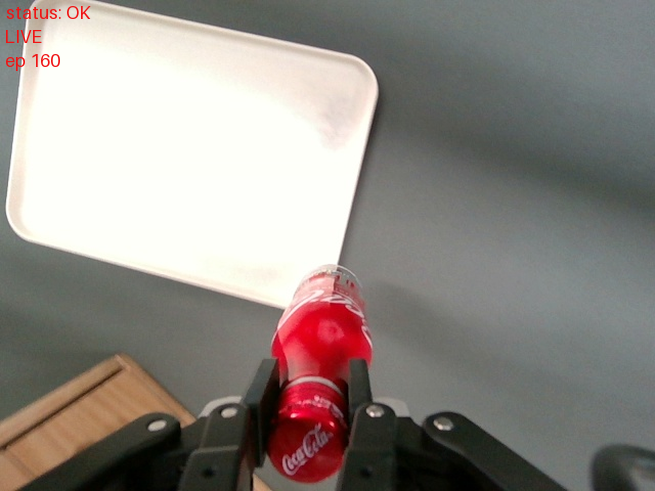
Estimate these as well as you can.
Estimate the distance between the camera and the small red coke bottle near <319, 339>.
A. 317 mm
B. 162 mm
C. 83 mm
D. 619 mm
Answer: B
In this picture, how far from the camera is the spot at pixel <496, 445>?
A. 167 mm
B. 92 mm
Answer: B
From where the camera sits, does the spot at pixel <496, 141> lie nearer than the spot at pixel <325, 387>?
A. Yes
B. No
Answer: B
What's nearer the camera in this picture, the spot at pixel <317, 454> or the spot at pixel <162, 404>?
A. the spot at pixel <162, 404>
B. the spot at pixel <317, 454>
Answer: B
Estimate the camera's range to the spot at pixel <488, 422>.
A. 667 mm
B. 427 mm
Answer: B
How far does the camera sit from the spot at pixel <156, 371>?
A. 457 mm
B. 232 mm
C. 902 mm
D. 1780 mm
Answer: A
